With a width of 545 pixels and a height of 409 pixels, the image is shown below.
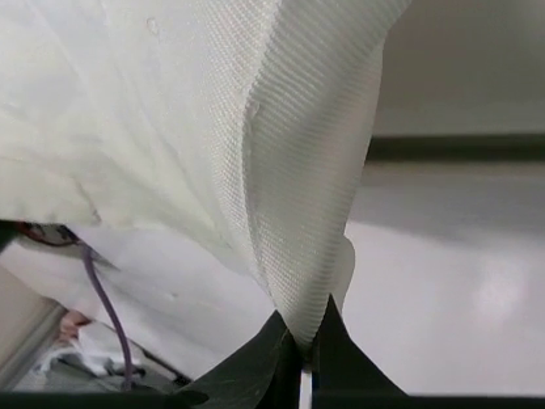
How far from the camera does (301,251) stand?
0.117 metres

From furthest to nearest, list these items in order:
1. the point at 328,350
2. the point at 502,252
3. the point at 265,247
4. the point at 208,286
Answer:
the point at 208,286 > the point at 502,252 > the point at 265,247 > the point at 328,350

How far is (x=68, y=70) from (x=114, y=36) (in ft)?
0.137

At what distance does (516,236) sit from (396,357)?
151mm

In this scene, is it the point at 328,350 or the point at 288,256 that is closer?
the point at 328,350

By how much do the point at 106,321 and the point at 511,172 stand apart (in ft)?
2.201

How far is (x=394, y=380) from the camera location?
0.322 m

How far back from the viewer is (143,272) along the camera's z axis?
438 millimetres

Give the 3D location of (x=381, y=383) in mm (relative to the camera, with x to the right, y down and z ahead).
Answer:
(18, 29, 80)

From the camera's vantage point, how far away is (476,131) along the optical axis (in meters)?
0.149

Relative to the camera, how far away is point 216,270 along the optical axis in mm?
341

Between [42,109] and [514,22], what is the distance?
0.622 ft

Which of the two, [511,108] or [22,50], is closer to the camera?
[511,108]

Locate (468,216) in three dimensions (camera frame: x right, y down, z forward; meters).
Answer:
(0.066, 0.004, 0.168)

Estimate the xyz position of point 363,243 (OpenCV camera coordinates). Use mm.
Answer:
(39, 17, 216)

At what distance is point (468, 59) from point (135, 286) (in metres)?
0.413

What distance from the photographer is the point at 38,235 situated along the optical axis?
0.504 meters

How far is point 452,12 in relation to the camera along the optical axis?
12.7cm

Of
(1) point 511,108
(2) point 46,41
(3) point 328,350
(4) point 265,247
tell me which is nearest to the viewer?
(3) point 328,350

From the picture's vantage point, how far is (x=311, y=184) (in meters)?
0.114

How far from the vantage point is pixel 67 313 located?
2.571 ft

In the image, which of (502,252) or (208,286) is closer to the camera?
(502,252)
